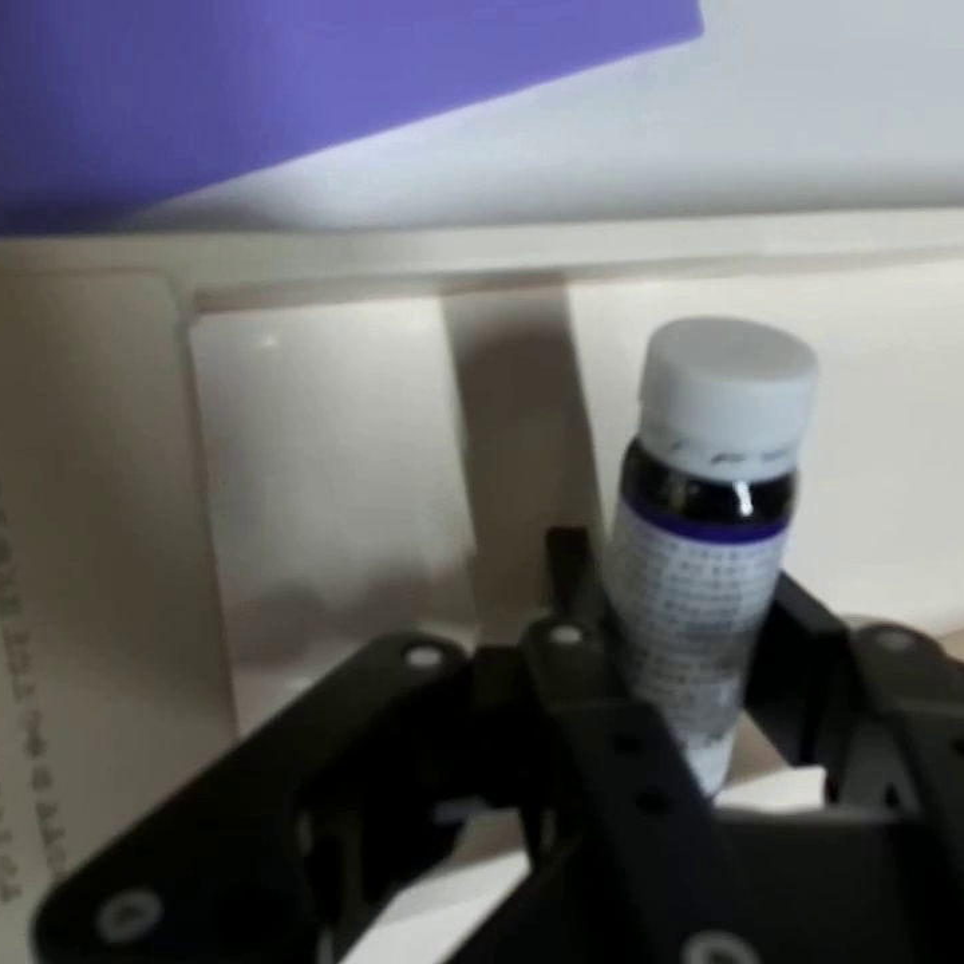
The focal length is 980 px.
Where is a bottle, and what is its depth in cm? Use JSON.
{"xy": [696, 577], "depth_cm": 13.0}
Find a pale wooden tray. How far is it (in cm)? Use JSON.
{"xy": [422, 256], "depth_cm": 12.9}
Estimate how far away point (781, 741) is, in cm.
14.2
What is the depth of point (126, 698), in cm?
12.0
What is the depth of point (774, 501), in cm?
12.6
